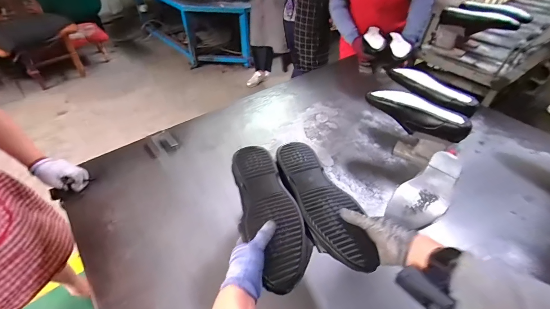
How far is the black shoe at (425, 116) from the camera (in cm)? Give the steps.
Edge pixels: (365, 94), (466, 137)
Physical size across the line of sight ~ 32.9 cm
Apparent size = sqrt((466 - 365)**2 + (137 - 94)**2) = 110 px
Focal length ~ 270 px
Depth = focal length * physical size / apparent size = 270 * 32.9 / 110 = 80.8 cm
